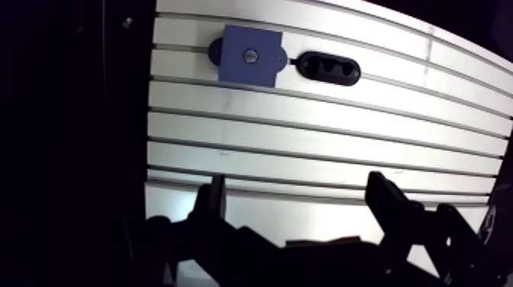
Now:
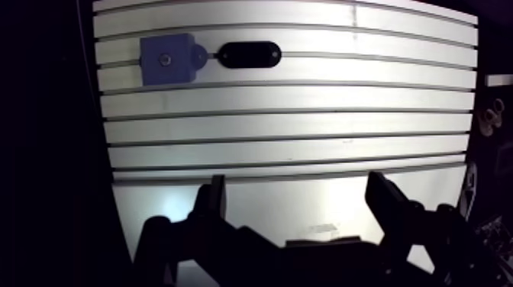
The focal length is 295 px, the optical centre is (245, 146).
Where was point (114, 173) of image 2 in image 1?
[149, 171]
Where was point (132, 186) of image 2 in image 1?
[166, 188]
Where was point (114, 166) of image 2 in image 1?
[151, 162]
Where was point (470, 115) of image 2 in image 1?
[500, 161]
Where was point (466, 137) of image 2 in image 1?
[493, 180]
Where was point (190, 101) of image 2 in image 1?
[256, 105]
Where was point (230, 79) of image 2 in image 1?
[303, 90]
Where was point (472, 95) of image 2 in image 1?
[505, 142]
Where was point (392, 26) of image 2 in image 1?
[456, 66]
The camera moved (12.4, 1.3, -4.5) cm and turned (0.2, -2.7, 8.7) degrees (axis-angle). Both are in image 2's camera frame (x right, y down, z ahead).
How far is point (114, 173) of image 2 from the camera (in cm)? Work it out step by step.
In image 1: (149, 171)
Lens distortion: too large to triangulate
Depth by eye ≈ 53.8 cm
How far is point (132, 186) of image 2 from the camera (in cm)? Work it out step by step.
In image 1: (166, 188)
Lens distortion: too large to triangulate
Depth by eye ≈ 53.4 cm
